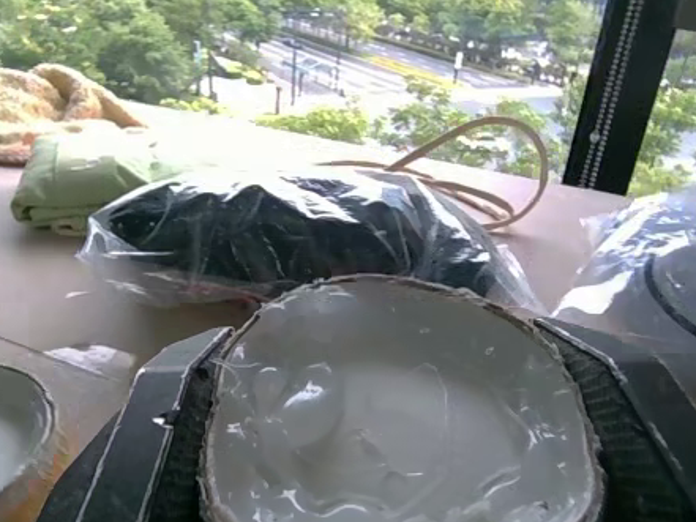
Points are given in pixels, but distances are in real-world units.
[INFO] distance the spot at 652,221 to the spot at 81,142: 37 cm
[INFO] the spot at 16,492 vs the spot at 598,283 nearer: The spot at 16,492
[INFO] the spot at 284,174 depth (from camera): 32 cm
[INFO] depth to the spot at 488,393: 8 cm
[INFO] distance from camera to the spot at 384,413: 8 cm
